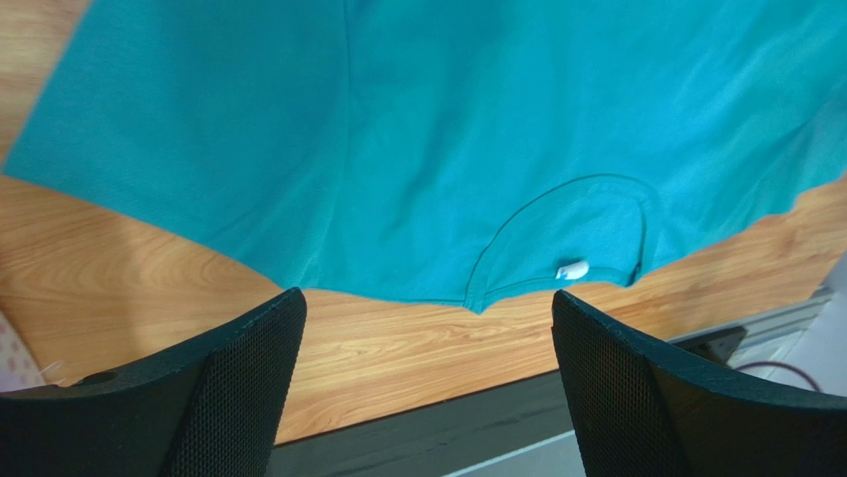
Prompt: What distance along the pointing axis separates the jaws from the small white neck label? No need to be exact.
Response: approximately 125 mm

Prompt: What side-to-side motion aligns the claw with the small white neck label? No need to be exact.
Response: right by 115 mm

